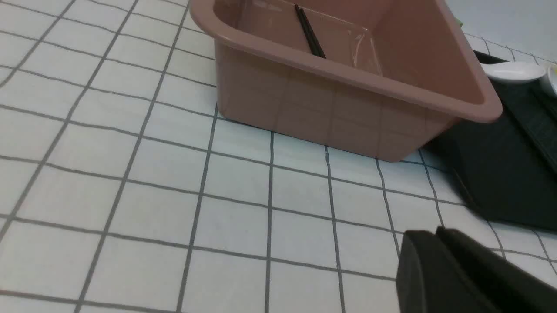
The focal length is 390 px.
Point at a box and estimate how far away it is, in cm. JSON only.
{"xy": [348, 108], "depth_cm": 28.7}
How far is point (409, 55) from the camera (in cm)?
41.1
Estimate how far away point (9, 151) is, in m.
0.237
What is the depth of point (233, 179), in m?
0.277
